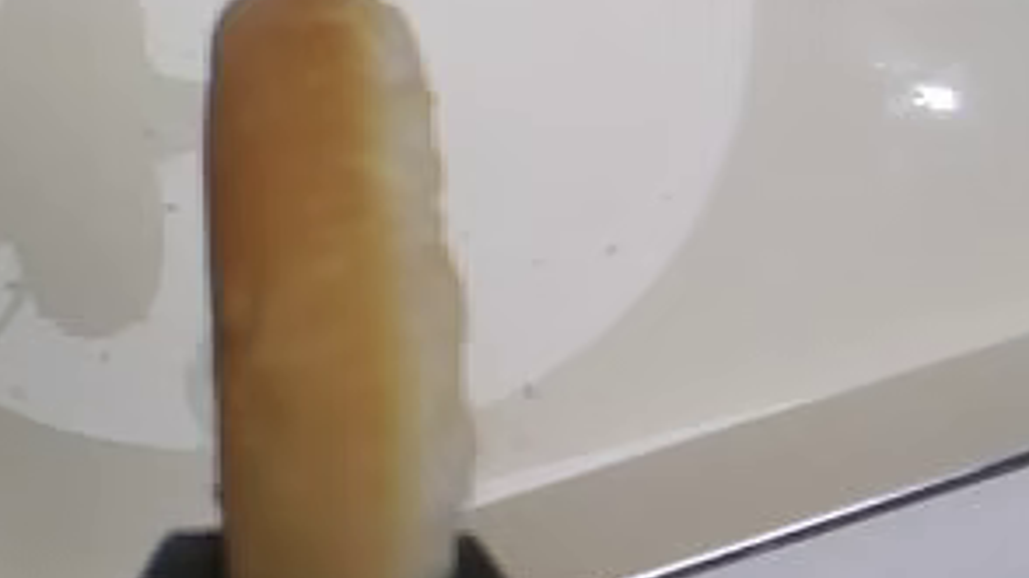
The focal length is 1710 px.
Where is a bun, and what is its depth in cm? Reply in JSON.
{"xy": [334, 274], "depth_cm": 9.8}
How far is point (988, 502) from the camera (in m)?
0.31
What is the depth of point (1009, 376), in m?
0.29
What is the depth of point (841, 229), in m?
0.29
